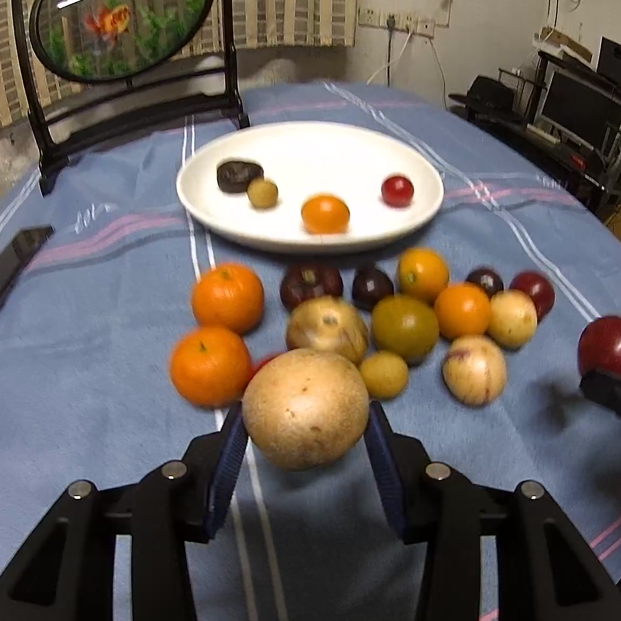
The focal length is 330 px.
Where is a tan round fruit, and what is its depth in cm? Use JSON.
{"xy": [305, 407], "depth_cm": 10.0}
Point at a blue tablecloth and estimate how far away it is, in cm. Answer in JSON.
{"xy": [64, 413], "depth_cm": 16.3}
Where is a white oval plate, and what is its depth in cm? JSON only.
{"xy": [422, 172], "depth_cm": 29.9}
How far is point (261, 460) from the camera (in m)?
0.157
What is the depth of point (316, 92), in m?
0.546
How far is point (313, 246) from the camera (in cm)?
21.4
